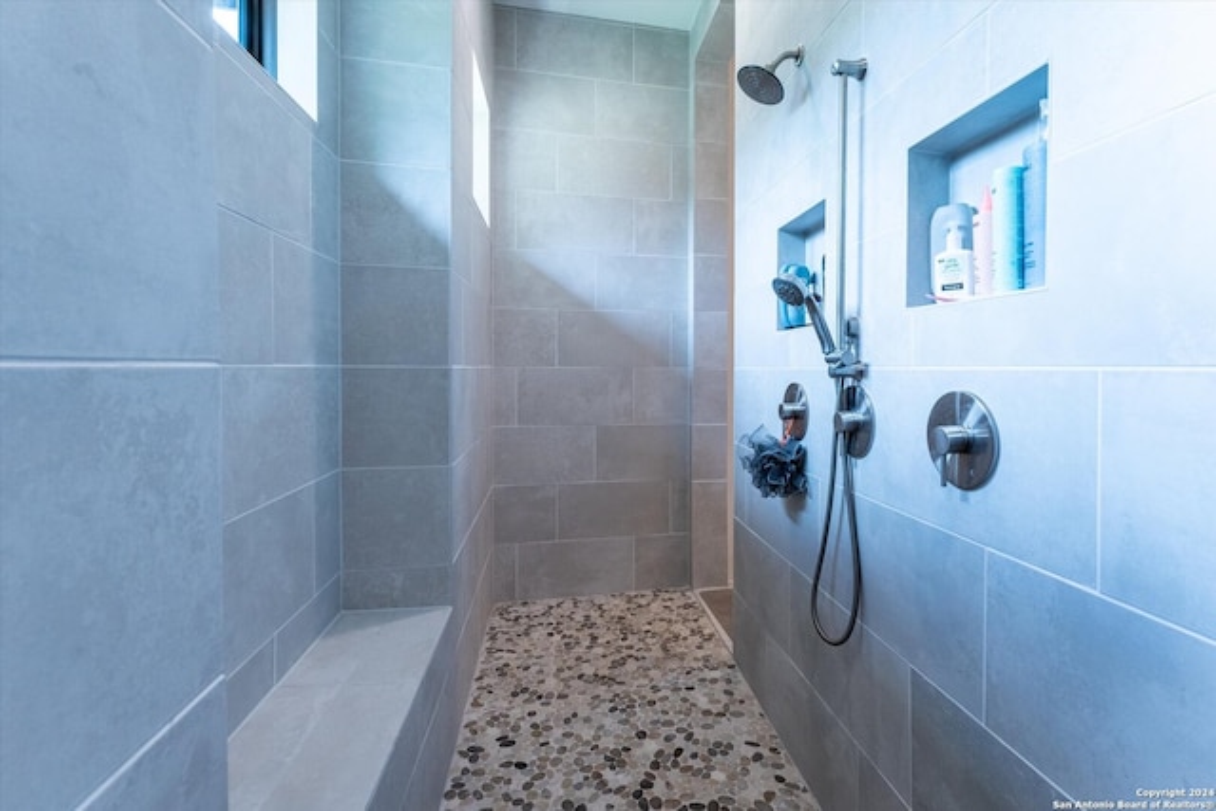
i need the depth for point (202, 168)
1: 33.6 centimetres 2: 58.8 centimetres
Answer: 2: 58.8 centimetres
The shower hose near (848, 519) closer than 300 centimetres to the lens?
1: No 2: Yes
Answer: 2: Yes
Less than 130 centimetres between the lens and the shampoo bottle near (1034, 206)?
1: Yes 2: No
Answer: 1: Yes
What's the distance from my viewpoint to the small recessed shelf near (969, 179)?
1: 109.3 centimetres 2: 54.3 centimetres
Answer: 1: 109.3 centimetres
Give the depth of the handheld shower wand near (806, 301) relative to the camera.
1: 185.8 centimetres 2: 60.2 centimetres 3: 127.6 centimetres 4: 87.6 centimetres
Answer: 3: 127.6 centimetres
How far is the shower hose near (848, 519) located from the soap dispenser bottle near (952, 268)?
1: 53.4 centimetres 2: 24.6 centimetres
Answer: 1: 53.4 centimetres
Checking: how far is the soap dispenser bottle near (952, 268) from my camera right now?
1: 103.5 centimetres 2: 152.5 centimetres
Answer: 1: 103.5 centimetres
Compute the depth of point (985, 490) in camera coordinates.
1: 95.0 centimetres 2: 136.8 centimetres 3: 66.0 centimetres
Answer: 1: 95.0 centimetres
